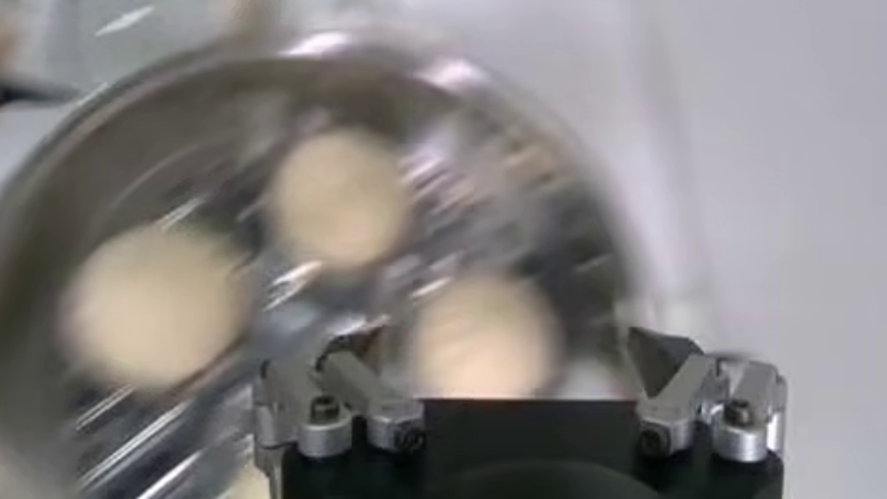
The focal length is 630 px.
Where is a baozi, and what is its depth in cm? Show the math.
Position in the image: (478, 331)
Edge pixels: (413, 334), (557, 334)
Span in the image = 557 − 413 = 144 px
Real span ≈ 7.2 cm
Depth = focal length × real span ÷ span in the image = 630 × 7.2 ÷ 144 = 31.5 cm
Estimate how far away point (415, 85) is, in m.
0.352
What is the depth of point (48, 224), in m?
0.285
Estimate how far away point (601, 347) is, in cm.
31.0
